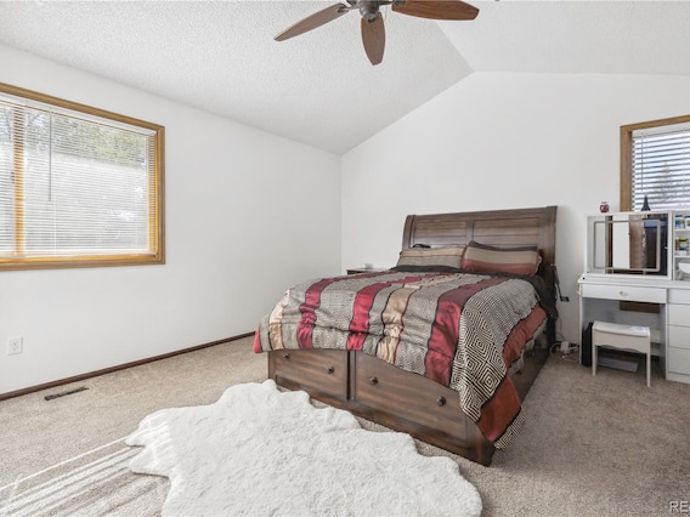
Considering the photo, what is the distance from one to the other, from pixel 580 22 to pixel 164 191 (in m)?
3.67

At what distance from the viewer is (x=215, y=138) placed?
3.76 meters

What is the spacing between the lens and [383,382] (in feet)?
6.53

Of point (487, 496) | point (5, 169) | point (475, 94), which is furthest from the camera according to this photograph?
point (475, 94)

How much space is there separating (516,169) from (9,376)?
15.5 feet

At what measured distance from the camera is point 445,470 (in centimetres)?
154

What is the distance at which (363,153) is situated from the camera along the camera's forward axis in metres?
5.04

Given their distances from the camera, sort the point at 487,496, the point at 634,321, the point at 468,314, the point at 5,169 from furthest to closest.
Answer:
the point at 634,321, the point at 5,169, the point at 468,314, the point at 487,496

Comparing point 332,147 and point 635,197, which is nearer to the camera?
point 635,197

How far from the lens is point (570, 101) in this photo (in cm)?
343

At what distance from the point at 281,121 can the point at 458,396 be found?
354 cm

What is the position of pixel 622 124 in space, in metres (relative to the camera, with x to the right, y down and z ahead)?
(2.57, -1.24, 3.17)

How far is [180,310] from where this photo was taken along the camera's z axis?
11.5 ft

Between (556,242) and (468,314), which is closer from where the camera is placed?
(468,314)

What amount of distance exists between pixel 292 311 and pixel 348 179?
3.22 m

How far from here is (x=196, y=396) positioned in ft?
8.16

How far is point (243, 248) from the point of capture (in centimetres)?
406

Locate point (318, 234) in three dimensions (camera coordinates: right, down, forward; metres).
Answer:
(-0.36, -0.33, 4.98)

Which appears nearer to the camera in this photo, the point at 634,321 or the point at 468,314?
the point at 468,314

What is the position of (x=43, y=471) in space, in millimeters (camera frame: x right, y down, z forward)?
(-1390, 983, 1694)

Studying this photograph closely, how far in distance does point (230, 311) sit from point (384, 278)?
2.02 m

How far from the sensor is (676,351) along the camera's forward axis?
8.38 feet

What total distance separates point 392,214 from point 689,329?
3.15 m
